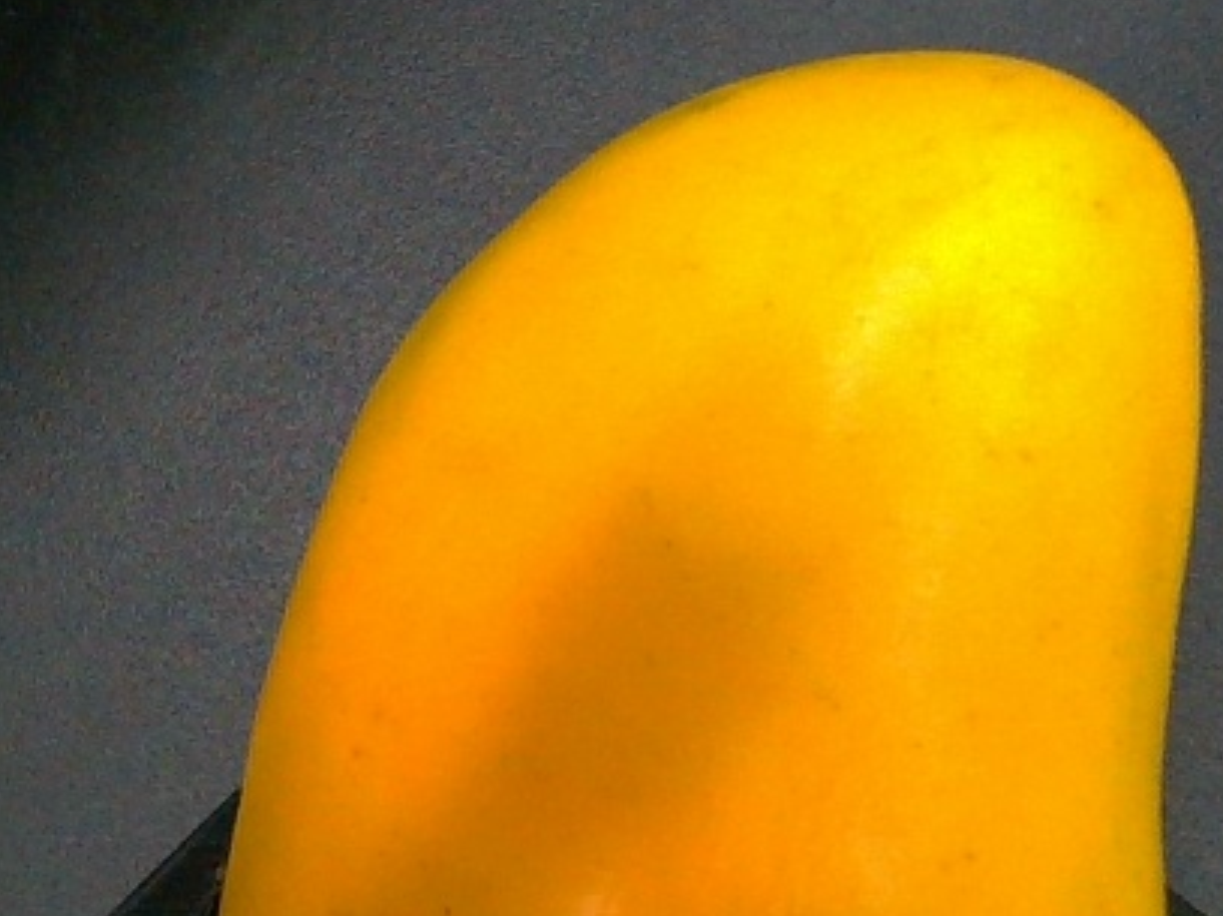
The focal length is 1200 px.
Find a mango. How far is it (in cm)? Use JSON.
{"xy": [740, 659], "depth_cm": 6.1}
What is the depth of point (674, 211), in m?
0.068
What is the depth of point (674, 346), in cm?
6.5
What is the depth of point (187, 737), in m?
0.124
